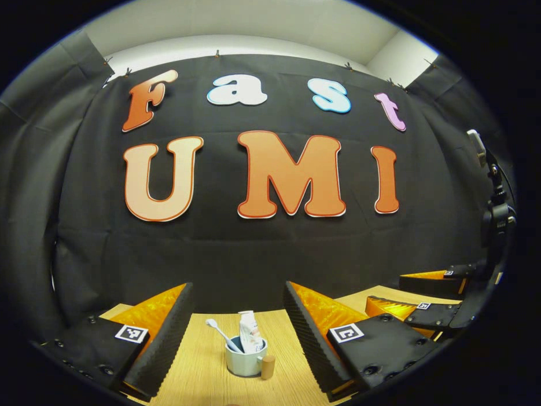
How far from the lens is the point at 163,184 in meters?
0.534

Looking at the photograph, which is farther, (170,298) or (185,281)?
(185,281)

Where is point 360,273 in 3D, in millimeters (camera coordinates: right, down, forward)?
(394, 326, 664)

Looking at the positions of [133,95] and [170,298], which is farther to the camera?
[133,95]

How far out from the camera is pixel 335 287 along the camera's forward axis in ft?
2.118

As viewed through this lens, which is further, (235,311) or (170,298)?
(235,311)

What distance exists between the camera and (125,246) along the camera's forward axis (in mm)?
491

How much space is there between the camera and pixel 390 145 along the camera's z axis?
732mm

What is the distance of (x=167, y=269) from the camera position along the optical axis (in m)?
0.520

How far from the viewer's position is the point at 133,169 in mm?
512

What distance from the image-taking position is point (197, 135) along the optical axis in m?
0.569

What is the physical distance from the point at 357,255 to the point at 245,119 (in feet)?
2.389

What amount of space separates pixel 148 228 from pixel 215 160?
34.8 centimetres

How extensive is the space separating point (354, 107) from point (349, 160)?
0.336m

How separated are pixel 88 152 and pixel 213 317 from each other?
92.6 centimetres

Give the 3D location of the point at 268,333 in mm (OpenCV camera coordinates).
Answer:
(17, 460, 442)

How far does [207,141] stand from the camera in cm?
57.2
